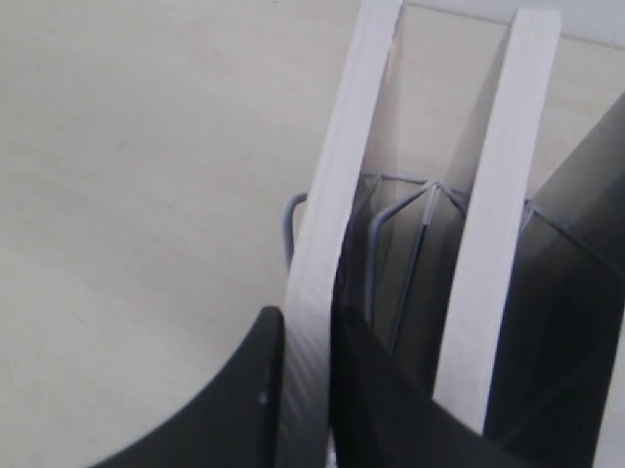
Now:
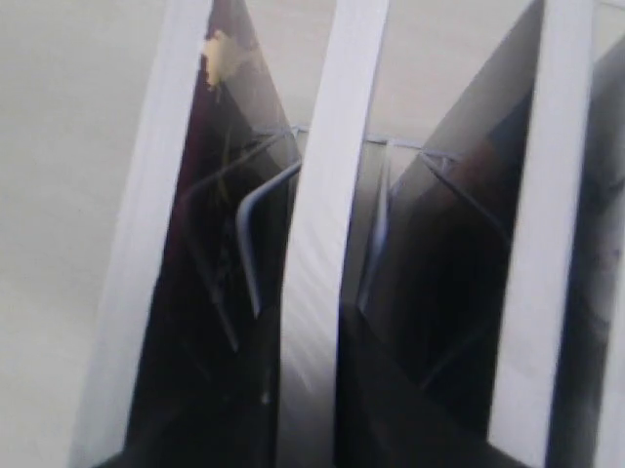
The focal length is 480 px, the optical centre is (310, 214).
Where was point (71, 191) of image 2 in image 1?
[179, 222]
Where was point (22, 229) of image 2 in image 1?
[134, 253]
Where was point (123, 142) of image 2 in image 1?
[227, 181]
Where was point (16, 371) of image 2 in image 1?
[115, 383]
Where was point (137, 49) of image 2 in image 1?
[245, 101]
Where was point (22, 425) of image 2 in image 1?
[116, 435]
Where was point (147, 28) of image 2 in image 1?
[255, 84]
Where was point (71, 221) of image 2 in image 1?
[177, 249]
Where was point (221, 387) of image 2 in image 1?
on the gripper
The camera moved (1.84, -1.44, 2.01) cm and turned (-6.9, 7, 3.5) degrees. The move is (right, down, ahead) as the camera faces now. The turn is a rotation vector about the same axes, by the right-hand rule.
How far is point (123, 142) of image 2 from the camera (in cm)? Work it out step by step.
Same point in image 1: (227, 181)
Lens distortion: small
With the camera's turn undone = (227, 181) rotated by (6.9, -7, -3.5) degrees = (159, 127)
Shift in x = 159 - 123 = 36 px
Pixels from centre = 159 - 310 = -151 px
Depth = (focal length * move right - pixels from centre * move ahead) / shift = (480 * 1.84 - (-151) * 2.01) / 36 = (883.2 - (-303.51)) / 36 = 1186.71 / 36 = 33.0 cm
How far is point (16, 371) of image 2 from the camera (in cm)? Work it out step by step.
Same point in image 1: (115, 383)
Lens distortion: small
With the camera's turn undone = (115, 383) rotated by (6.9, -7, -3.5) degrees = (61, 341)
Shift in x = 61 - 16 = 45 px
Pixels from centre = 61 - 310 = -249 px
Depth = (focal length * move right - pixels from centre * move ahead) / shift = (480 * 1.84 - (-249) * 2.01) / 45 = (883.2 - (-500.49)) / 45 = 1383.69 / 45 = 30.7 cm
